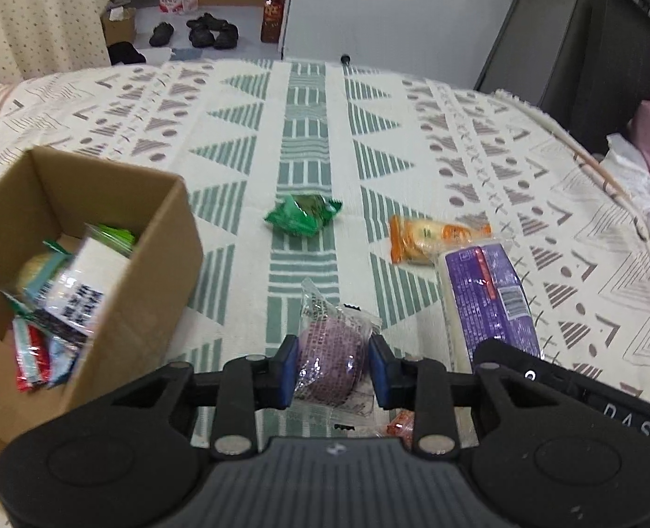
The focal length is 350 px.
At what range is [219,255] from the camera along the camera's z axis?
26.9 centimetres

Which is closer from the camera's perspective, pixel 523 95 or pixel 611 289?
pixel 611 289

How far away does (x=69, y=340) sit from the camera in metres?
0.160

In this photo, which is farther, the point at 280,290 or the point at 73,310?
the point at 280,290

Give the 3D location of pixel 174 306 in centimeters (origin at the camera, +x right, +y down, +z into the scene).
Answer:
(-9.1, 2.6, 19.5)

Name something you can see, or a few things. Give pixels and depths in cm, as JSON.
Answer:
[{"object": "floor", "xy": [245, 36], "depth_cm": 157.0}, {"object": "patterned tablecloth", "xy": [478, 145], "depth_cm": 42.5}, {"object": "small red wrapper", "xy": [399, 427], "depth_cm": 19.3}, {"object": "orange cracker pack", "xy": [432, 238], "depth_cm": 28.8}, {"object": "green packet", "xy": [303, 214], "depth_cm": 26.9}, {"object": "cardboard box", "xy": [161, 247], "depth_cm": 16.7}]

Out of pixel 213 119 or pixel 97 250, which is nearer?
pixel 97 250

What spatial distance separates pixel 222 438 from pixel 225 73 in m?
0.519

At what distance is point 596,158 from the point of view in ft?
1.590

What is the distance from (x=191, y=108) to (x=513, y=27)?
144.5cm

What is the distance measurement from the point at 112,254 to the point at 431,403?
0.202 meters

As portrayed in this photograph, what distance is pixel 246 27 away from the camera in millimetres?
1643

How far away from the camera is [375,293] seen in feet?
0.887

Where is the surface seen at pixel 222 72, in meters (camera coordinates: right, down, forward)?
(-0.157, -0.287, 0.450)

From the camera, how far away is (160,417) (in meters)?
0.065

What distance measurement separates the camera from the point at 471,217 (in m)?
0.341

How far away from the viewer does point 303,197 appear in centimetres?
27.9

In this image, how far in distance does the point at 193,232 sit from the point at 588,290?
394 mm
